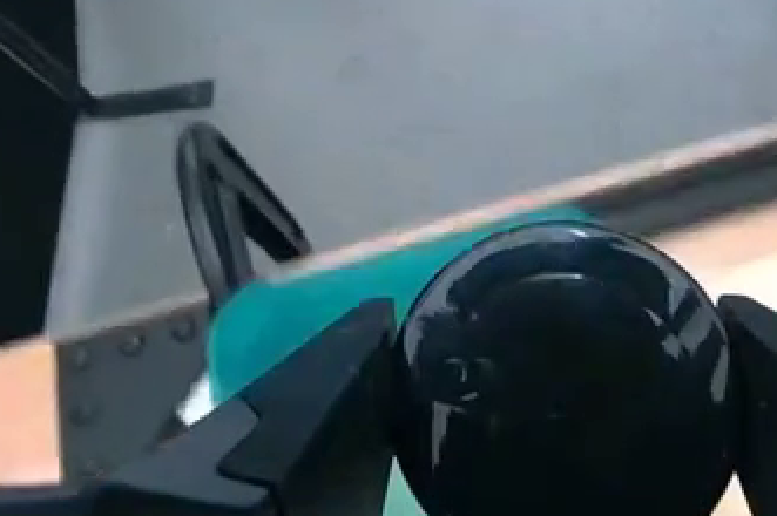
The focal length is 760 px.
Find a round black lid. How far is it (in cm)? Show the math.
Position in the image: (569, 345)
Endpoints: (407, 402), (728, 402)
Size in the image = 728 - 407 = 321 px
Real size ≈ 3.8 cm
Distance from the camera = focal length * real size / size in the image = 760 * 3.8 / 321 = 9.0 cm
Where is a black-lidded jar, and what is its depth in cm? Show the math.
Position in the image: (569, 397)
Endpoints: (409, 402), (731, 402)
Size in the image = 731 - 409 = 322 px
Real size ≈ 3.8 cm
Distance from the camera = focal length * real size / size in the image = 760 * 3.8 / 322 = 9.0 cm
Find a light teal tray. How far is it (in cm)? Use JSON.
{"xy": [308, 310], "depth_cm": 23.4}
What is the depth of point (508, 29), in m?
1.32
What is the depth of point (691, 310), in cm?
9.2
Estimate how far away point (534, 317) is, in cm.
9.1
